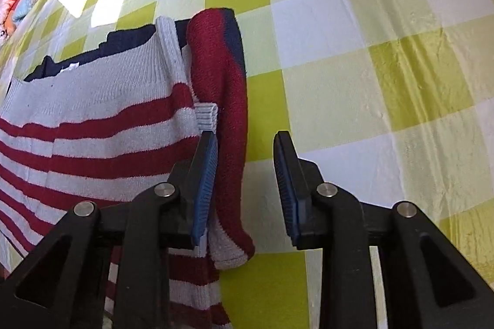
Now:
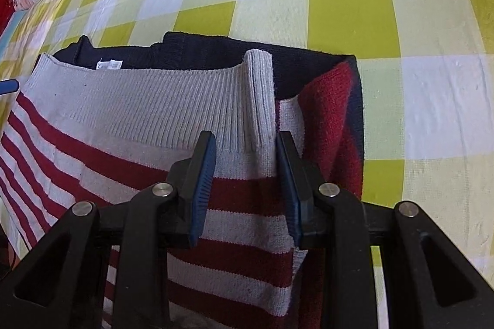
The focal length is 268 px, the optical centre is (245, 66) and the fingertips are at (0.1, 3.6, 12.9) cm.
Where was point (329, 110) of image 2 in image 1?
[206, 37]
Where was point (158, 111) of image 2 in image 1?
[105, 84]
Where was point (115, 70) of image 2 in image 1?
[74, 69]
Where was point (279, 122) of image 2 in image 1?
[184, 62]
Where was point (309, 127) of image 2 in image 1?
[195, 55]
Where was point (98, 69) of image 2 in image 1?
[61, 73]
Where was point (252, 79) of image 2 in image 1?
[162, 38]
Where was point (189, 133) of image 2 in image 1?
[128, 91]
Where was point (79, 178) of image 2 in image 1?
[51, 156]
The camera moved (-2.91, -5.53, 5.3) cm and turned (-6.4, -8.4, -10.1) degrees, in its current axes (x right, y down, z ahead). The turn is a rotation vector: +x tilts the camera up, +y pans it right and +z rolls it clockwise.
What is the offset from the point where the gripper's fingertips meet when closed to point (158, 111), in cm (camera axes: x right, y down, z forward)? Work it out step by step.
Same point in image 1: (105, 84)
Lens distortion: significant, but it mostly cancels in the depth
With the camera's turn undone = (105, 84) rotated by (6.4, 8.4, 10.1) degrees = (153, 34)
Disparity in y = 34 - 111 = -77 px
Pixels from centre = 34 - 66 = -32 px
Depth = (focal length · move down - pixels from centre · move ahead) / disparity = (268 · (-5.53) - (-32) · 5.3) / (-77) = (-1482.04 - (-169.6)) / (-77) = -1312.44 / (-77) = 17.0 cm
Right of the camera ≈ -5.8 cm
Down from the camera ≈ 3.0 cm
From the fingertips = (right, down, depth) - fingertips = (-5.8, 3.0, 17.0) - (0.1, 3.6, 12.9) = (-5.9, -0.6, 4.1) cm
Is that point where the fingertips would close? no
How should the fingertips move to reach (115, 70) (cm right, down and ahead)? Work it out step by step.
Same point in image 1: (74, 69)
Lens distortion: too large to triangulate
Depth by eye ≈ 20.9 cm
Right of the camera ≈ -11.0 cm
Down from the camera ≈ 0.4 cm
From the fingertips = (right, down, depth) - fingertips = (-11.0, 0.4, 20.9) - (0.1, 3.6, 12.9) = (-11.1, -3.2, 8.0) cm
Is that point where the fingertips would close? no
